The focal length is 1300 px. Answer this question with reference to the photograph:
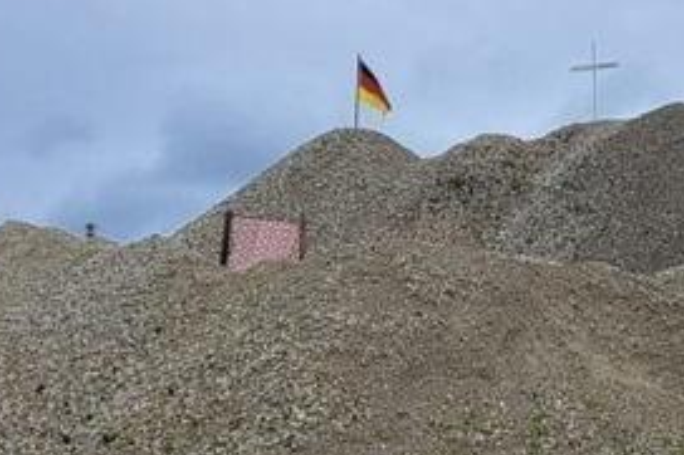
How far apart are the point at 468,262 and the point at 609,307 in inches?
78.5

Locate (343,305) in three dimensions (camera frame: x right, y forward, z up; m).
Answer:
(0.01, 16.02, -0.96)

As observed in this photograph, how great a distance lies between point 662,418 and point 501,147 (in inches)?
690

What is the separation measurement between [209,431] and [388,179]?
17175 mm

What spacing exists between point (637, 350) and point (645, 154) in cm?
1284

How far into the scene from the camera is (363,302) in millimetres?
16091

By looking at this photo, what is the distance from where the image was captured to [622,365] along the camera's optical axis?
16.3 meters

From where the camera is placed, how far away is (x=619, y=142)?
2959cm

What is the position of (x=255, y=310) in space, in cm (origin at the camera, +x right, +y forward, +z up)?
(-111, 1654, -105)

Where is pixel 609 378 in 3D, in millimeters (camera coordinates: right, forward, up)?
(3151, 15526, -1777)

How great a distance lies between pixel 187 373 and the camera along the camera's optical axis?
15133mm

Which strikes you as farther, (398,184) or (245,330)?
(398,184)

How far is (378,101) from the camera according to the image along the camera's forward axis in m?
30.9

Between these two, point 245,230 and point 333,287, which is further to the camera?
point 245,230

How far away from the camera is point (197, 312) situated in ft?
55.9

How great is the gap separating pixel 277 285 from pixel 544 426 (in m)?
4.51

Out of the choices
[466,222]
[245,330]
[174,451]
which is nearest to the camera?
[174,451]

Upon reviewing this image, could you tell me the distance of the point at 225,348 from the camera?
1558 centimetres

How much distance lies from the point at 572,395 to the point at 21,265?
11.6 metres

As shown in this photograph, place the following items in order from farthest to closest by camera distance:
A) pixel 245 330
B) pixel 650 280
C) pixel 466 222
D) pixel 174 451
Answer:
pixel 466 222, pixel 650 280, pixel 245 330, pixel 174 451

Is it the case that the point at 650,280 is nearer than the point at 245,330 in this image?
No

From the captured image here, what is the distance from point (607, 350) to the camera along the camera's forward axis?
1661 centimetres

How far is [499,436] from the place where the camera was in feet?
44.9
